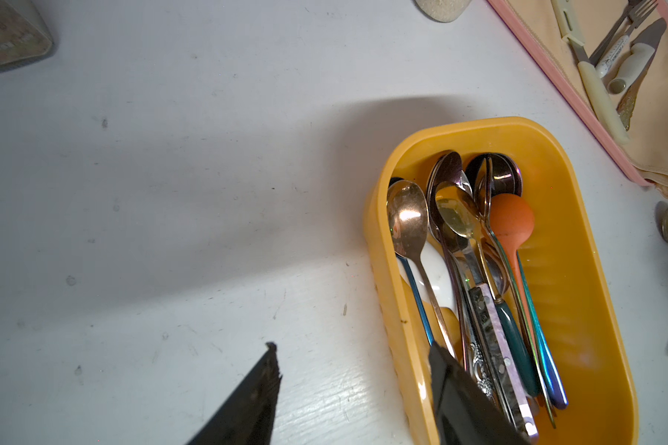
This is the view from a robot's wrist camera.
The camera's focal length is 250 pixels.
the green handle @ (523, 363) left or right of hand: Right
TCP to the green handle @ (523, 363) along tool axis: 7 cm
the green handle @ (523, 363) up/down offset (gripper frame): 10 cm down
